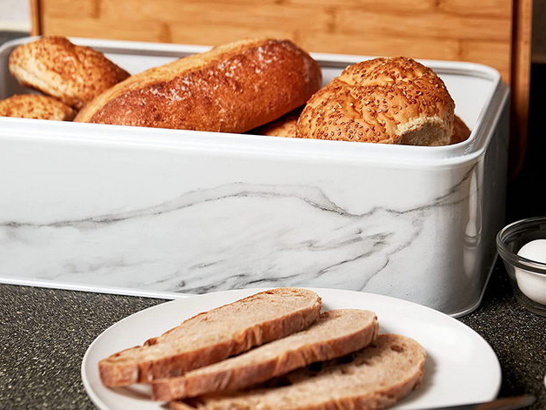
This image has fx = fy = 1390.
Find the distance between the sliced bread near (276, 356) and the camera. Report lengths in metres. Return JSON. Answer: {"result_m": 0.836}
